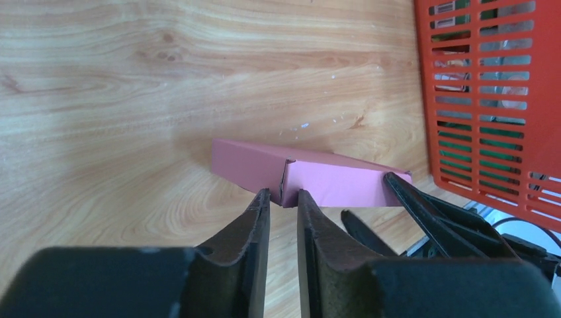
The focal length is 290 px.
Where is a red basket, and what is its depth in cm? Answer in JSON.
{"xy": [489, 43], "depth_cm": 27.6}
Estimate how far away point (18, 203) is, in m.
0.14
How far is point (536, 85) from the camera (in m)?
0.26
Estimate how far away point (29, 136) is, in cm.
13.8
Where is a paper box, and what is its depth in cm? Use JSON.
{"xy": [339, 178], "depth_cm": 17.1}
